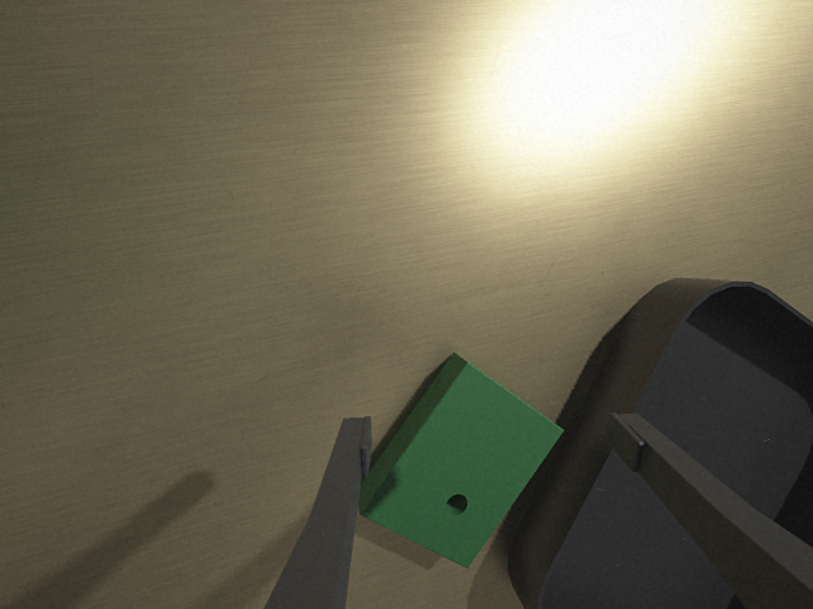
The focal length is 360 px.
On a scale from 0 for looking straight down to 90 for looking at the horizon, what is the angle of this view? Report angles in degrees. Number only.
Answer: 15
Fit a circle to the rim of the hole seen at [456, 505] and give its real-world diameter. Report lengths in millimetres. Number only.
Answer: 11
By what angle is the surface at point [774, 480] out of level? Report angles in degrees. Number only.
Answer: 0
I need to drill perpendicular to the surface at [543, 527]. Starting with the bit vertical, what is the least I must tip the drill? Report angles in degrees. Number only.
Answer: 90
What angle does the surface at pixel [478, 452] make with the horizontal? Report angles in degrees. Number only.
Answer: 0
